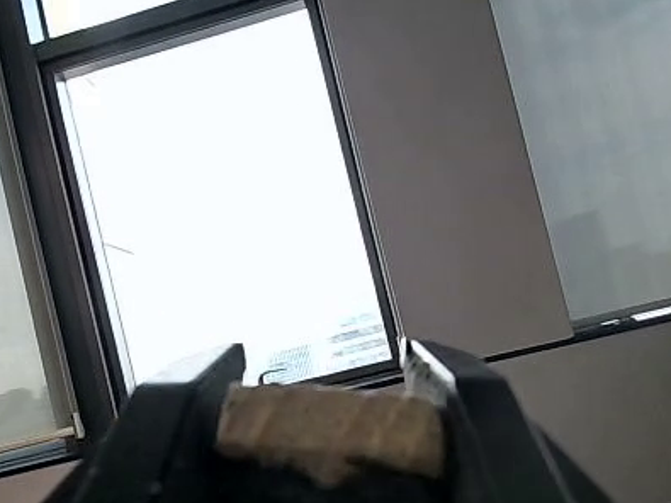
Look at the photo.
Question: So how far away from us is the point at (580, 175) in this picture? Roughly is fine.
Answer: 157 cm

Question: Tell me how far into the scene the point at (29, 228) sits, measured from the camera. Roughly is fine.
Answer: 164 cm

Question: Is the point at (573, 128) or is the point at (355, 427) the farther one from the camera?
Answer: the point at (573, 128)

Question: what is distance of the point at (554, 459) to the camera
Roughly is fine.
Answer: 6 cm

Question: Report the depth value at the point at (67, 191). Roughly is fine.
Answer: 167 cm

